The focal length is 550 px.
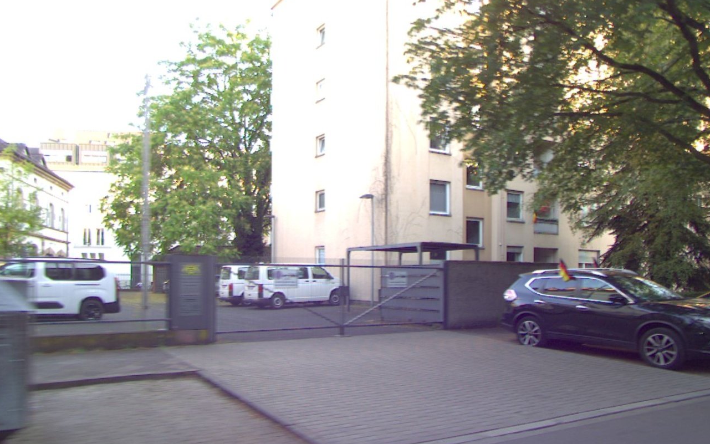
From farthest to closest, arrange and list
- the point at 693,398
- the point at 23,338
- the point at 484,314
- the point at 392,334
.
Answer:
the point at 484,314 > the point at 392,334 > the point at 693,398 > the point at 23,338

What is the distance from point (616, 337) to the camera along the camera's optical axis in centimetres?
1064

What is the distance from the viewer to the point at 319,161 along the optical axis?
93.9 feet

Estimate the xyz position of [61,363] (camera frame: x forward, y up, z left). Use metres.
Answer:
(7.85, -2.07, 4.48)

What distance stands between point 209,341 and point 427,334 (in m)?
4.97

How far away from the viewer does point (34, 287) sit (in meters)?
14.2

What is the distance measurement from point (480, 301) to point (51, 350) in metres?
10.9

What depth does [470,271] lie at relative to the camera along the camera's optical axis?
15.2 metres

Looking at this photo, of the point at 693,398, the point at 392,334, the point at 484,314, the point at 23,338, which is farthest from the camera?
the point at 484,314

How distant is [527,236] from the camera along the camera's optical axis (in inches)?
1168

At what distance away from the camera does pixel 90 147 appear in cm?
6169

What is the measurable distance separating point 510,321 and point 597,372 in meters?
3.71

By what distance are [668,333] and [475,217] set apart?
1907cm

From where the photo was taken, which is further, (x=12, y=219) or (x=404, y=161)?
(x=12, y=219)

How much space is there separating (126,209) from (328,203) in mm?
14597

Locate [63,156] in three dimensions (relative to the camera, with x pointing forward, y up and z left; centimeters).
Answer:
(6582, 795, 3622)

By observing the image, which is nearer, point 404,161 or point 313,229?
point 404,161

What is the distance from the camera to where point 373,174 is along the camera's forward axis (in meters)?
24.8

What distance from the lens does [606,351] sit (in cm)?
1115

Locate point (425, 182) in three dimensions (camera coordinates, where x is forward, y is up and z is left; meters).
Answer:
(25.77, 1.72, -3.20)

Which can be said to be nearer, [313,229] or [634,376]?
[634,376]

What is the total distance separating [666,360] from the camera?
9897 millimetres

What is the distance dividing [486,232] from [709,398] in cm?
2111
